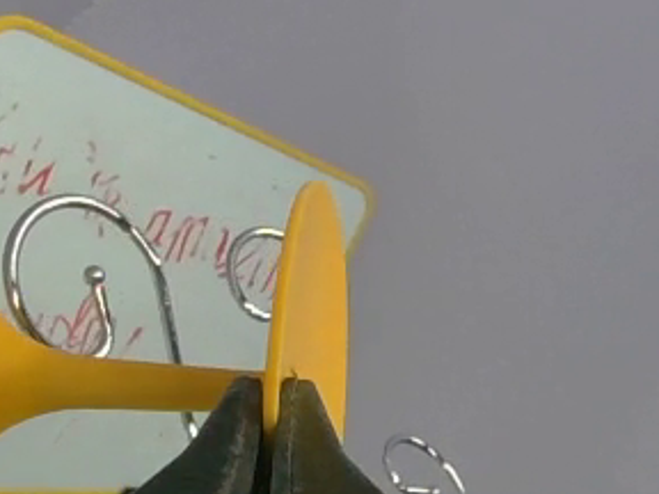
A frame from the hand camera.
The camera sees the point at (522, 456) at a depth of 78.3 cm.
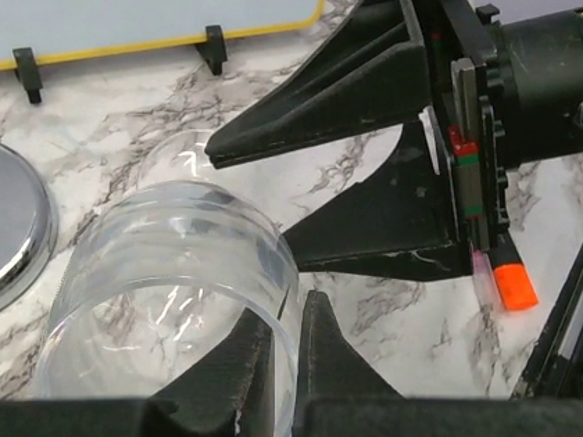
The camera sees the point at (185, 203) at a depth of 17.2 cm.
